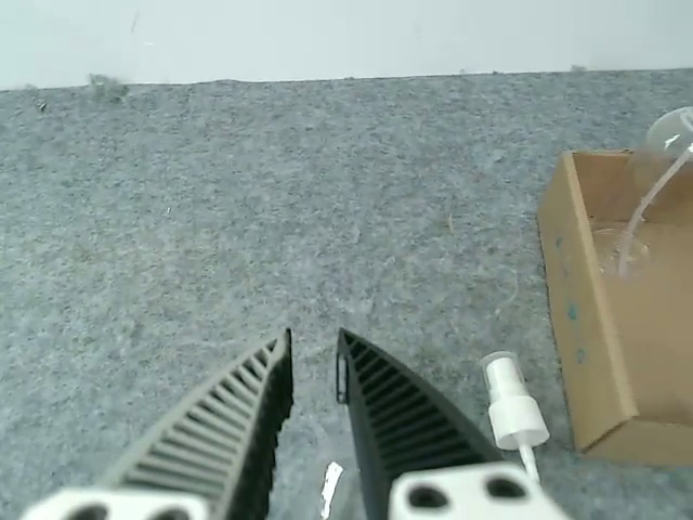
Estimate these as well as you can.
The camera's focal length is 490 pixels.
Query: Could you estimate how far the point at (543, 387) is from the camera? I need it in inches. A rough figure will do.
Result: 11
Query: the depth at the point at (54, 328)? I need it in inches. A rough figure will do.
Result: 13
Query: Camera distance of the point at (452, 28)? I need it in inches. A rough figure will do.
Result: 18
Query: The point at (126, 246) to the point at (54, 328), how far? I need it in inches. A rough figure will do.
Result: 3
